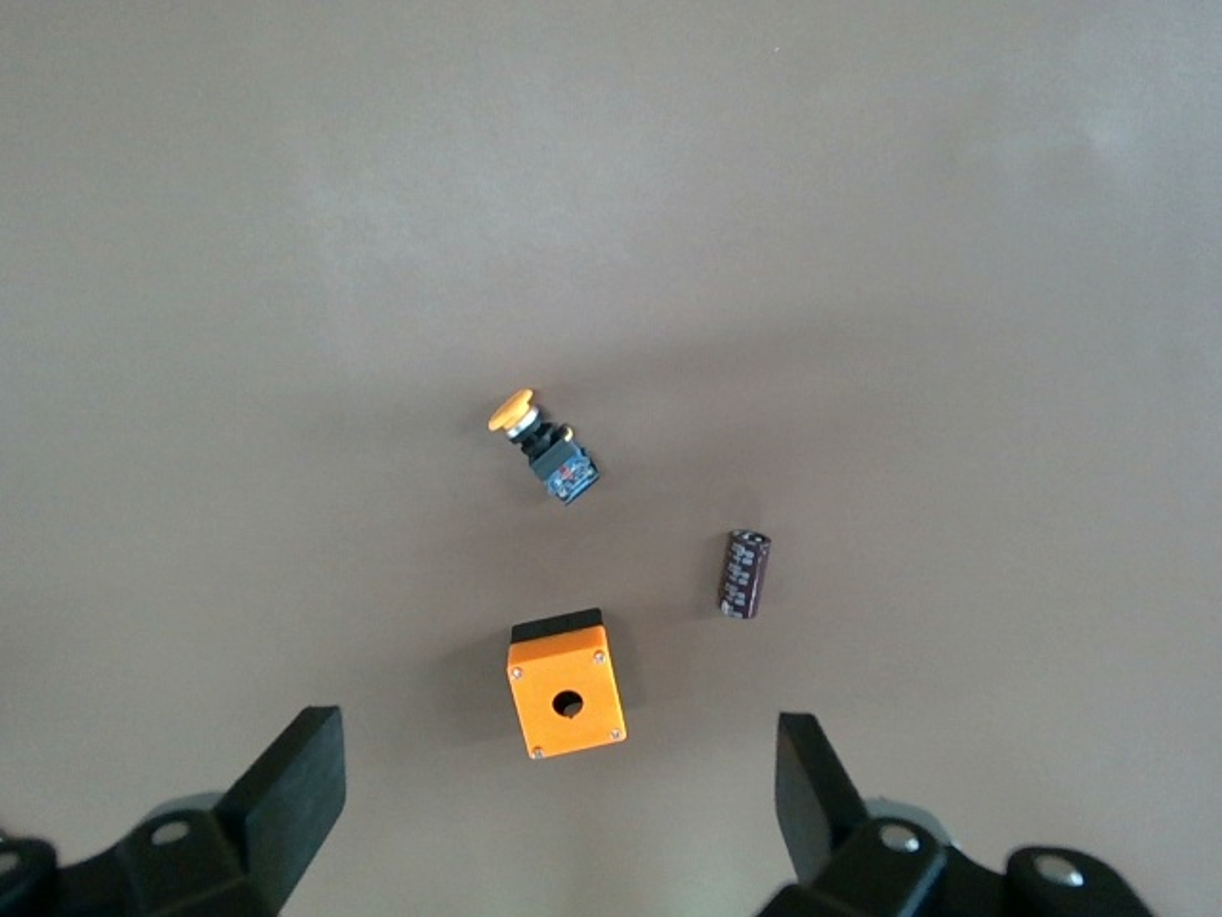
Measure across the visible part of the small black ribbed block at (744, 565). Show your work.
True span ≈ 6.7 cm
Endpoints: (736, 618), (750, 531)
Span in pixels = √((750 - 736)² + (618 - 531)²) = 88 px
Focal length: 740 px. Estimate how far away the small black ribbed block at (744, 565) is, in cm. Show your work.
Depth = focal length · true span / span in pixels = 740 · 6.7 / 88 = 56.3 cm
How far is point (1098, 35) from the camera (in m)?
0.501
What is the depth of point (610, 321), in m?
0.522
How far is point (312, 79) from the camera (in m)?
0.469
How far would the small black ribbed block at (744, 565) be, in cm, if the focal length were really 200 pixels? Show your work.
Depth = focal length · true span / span in pixels = 200 · 6.7 / 88 = 15.2 cm
